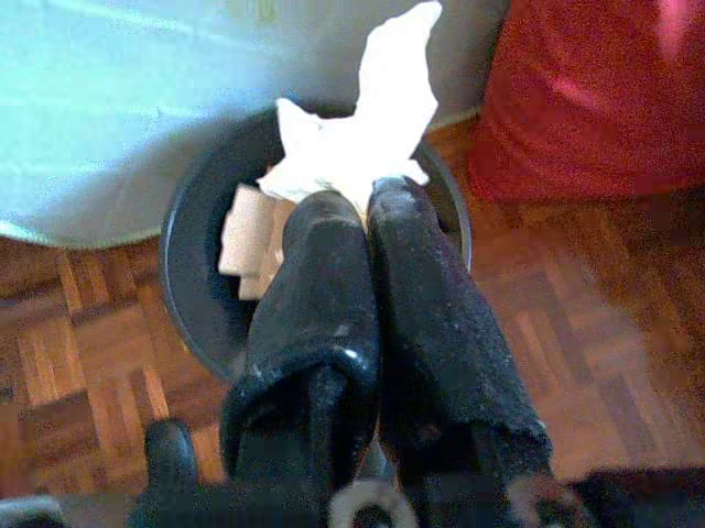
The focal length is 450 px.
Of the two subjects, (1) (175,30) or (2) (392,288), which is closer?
(2) (392,288)

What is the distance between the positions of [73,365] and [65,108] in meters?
0.492

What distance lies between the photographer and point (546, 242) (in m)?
0.664

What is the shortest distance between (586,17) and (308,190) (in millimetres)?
340

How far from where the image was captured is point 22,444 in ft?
2.314

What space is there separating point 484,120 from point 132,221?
51.1 centimetres

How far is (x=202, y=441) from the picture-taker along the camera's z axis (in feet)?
2.193

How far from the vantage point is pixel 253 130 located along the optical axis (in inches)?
17.07

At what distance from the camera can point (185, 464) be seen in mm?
649

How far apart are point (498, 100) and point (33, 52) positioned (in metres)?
0.422

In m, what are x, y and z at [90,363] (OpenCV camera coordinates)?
(-0.413, 0.170, 0.716)

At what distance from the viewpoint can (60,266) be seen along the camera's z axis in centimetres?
75.3

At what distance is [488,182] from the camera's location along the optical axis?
2.061 feet

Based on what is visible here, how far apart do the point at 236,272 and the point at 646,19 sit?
437 millimetres

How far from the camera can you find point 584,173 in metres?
0.532

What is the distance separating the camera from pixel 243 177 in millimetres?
496

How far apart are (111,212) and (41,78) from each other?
28.1cm

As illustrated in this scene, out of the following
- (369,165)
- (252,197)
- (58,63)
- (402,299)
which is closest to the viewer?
(402,299)

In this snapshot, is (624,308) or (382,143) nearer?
(382,143)

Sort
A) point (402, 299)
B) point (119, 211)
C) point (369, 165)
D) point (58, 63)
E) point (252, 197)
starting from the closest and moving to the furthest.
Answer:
point (402, 299)
point (369, 165)
point (58, 63)
point (252, 197)
point (119, 211)

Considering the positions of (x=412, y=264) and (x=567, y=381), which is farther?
(x=567, y=381)

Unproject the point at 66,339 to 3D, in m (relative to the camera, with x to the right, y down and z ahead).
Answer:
(-0.460, 0.133, 0.729)

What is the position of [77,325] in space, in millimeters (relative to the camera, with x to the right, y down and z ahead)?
(-443, 110, 730)
